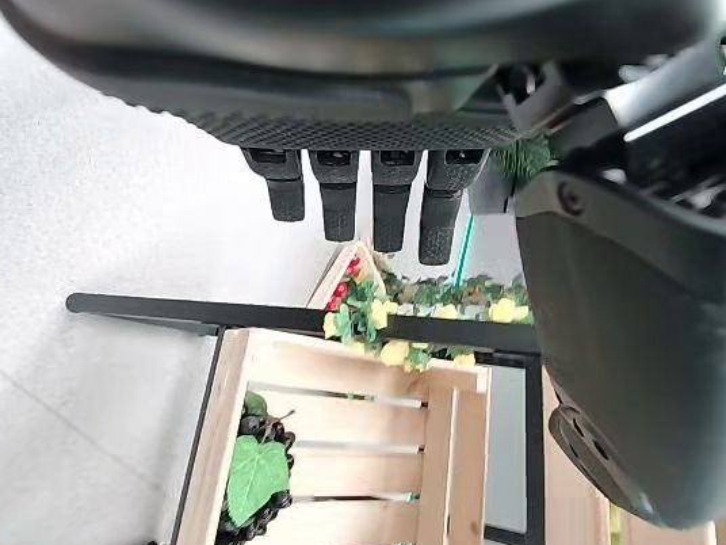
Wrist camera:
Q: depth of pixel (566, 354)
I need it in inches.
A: 3.1
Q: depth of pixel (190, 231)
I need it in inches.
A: 34.0
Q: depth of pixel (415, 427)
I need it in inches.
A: 25.5
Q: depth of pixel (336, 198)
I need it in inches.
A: 6.2
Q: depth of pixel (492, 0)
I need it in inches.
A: 1.7
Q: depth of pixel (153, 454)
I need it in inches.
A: 30.8
